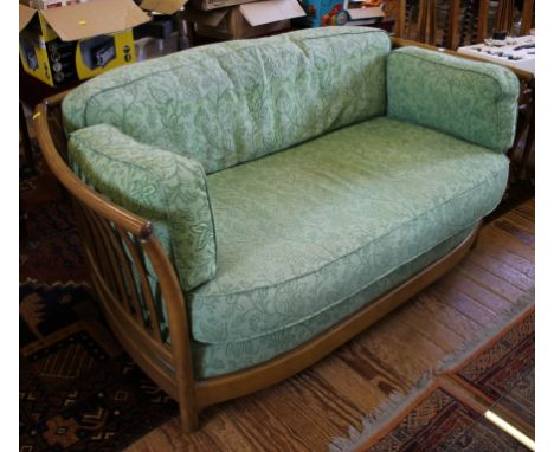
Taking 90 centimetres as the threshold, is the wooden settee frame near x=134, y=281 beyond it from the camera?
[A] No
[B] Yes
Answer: [B]
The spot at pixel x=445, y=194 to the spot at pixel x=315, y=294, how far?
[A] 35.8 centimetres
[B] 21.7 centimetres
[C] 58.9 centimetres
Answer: [C]
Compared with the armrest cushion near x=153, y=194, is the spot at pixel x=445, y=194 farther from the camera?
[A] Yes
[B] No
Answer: [A]
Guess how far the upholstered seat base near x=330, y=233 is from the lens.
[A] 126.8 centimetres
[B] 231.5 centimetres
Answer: [B]
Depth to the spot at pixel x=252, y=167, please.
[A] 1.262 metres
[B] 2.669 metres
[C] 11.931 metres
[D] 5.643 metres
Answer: [B]
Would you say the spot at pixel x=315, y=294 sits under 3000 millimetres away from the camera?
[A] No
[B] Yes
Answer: [B]
